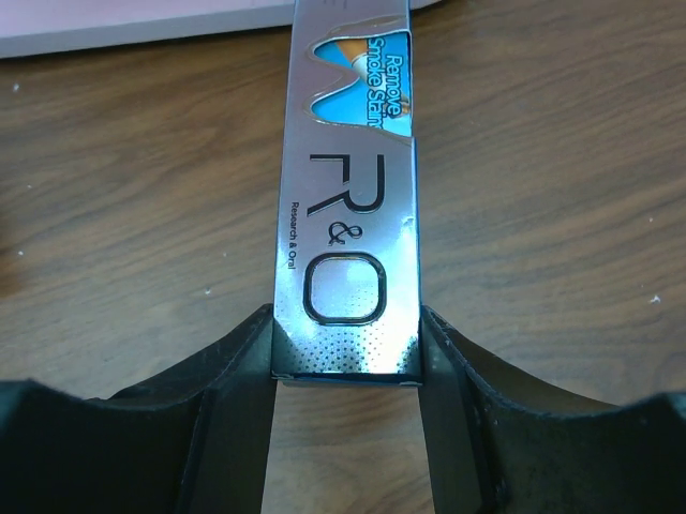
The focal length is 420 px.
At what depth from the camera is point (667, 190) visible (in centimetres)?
22.2

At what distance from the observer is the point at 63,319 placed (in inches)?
8.66

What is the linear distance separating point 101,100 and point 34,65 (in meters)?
0.047

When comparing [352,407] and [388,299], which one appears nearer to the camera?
[388,299]

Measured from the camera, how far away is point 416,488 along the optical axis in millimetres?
204

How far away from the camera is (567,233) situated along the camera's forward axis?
220 millimetres

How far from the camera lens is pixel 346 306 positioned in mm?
128

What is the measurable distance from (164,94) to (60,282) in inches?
4.64

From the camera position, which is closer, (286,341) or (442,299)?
(286,341)

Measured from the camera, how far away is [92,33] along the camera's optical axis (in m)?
0.219

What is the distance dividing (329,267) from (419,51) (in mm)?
167

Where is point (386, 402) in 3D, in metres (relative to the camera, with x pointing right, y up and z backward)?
(0.017, -0.069, -0.210)

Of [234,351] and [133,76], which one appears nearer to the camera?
[234,351]

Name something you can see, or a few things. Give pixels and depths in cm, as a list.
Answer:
- pink shelf (108,26): 21.6 cm
- silver carton (348,214): 13.7 cm

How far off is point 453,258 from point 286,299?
0.384 ft

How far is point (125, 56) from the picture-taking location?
242 millimetres

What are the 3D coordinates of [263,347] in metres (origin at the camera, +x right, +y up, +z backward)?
(-0.023, -0.022, -0.110)

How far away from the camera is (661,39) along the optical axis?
0.771ft
